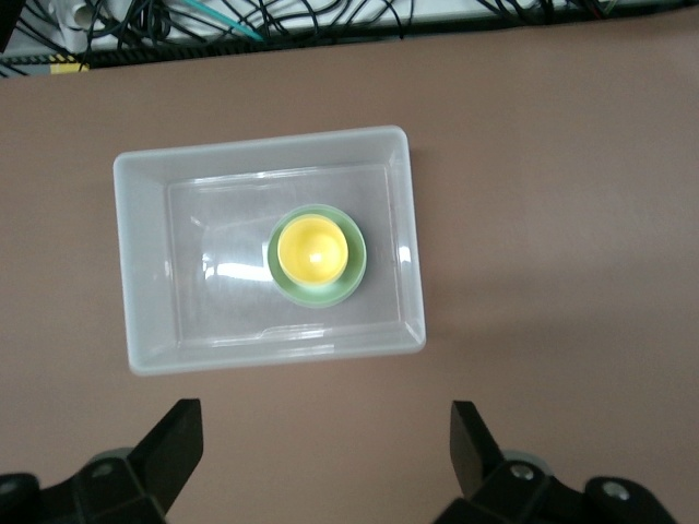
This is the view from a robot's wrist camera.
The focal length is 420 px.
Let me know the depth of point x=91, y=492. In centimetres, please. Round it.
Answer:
10 centimetres, roughly.
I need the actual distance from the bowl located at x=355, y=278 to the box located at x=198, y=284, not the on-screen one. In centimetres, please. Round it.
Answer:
Roughly 21 centimetres in a straight line.
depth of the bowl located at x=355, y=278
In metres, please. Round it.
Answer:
0.52 metres from the camera.
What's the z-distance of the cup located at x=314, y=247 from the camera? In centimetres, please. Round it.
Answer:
It's roughly 52 centimetres from the lens.
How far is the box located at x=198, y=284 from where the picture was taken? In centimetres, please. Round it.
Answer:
Maybe 55 centimetres.
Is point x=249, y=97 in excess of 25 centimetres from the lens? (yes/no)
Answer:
Yes.
